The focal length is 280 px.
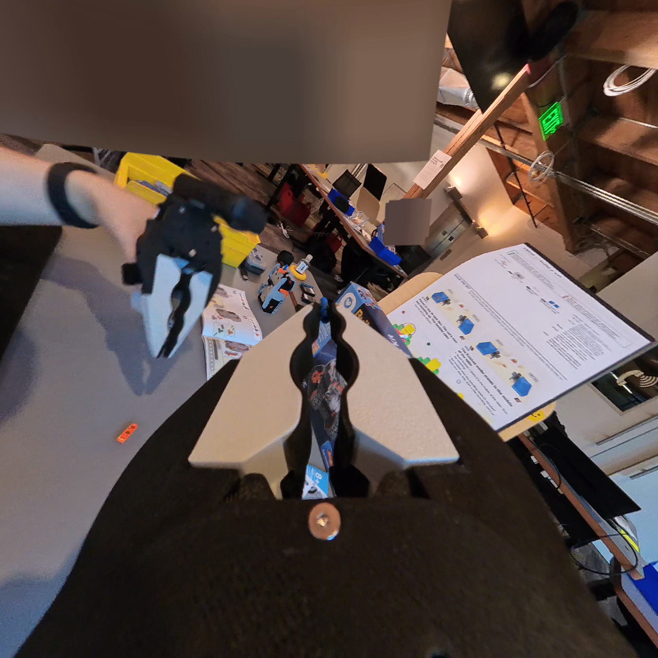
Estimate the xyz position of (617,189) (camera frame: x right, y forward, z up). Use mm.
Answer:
(4271, 4088, 2068)

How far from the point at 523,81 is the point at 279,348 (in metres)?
4.346

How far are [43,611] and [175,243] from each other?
314 millimetres

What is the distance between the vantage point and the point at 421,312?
0.564 m

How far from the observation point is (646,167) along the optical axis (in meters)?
3.538

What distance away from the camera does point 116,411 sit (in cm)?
33.1

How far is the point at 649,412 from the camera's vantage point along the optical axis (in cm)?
298.5

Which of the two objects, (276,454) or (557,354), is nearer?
(276,454)

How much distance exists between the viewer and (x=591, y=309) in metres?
0.506

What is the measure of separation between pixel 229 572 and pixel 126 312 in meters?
0.498

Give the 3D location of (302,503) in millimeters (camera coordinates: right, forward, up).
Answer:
(-5, 53, -33)

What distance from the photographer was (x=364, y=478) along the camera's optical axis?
16.14 inches

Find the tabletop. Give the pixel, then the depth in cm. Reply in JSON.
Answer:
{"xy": [71, 463], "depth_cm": 27.5}

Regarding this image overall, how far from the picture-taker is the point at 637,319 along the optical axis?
3.271 meters

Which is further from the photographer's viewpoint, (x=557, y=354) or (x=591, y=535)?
(x=591, y=535)

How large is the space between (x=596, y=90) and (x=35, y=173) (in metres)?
5.189

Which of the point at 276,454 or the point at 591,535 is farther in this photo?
the point at 591,535

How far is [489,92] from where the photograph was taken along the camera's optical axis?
2.870 metres
